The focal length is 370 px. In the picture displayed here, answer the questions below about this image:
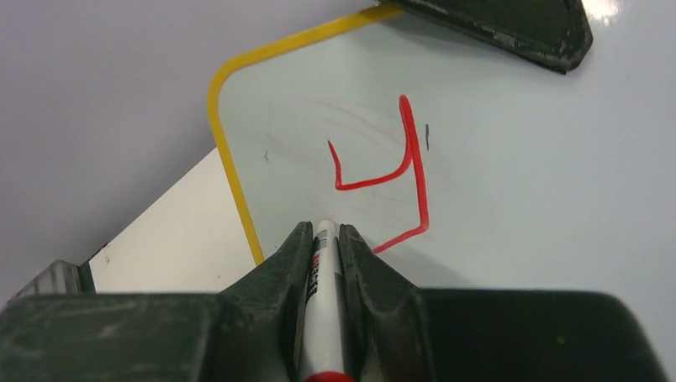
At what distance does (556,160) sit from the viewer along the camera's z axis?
0.144 metres

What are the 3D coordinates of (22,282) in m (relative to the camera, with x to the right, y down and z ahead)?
(-0.469, 0.136, 0.529)

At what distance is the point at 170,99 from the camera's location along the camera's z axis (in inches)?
20.88

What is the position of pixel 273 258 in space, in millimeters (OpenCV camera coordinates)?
(-18, 19, 104)

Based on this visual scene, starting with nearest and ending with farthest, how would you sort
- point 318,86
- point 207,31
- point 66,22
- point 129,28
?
point 318,86 < point 66,22 < point 129,28 < point 207,31

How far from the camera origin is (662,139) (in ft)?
0.438

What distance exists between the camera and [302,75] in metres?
0.169

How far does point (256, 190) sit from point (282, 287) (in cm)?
11.1

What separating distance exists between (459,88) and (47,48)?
490mm

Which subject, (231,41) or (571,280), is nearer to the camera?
(571,280)

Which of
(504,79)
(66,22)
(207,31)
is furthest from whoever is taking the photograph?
(207,31)

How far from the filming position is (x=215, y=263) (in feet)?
1.382

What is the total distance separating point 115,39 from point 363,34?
1.434ft

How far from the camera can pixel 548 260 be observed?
15.7cm

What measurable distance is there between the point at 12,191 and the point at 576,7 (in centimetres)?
61.4

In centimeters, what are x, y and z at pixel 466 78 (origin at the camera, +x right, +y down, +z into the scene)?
(5.1, -4.5, 14.6)

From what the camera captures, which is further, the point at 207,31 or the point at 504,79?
the point at 207,31

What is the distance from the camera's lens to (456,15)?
0.415ft

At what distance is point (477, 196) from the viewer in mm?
158

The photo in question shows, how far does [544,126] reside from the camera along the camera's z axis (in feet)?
0.466

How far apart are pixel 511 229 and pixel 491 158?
33 millimetres

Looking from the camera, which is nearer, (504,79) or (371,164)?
(504,79)

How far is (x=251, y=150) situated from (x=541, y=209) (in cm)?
13.4
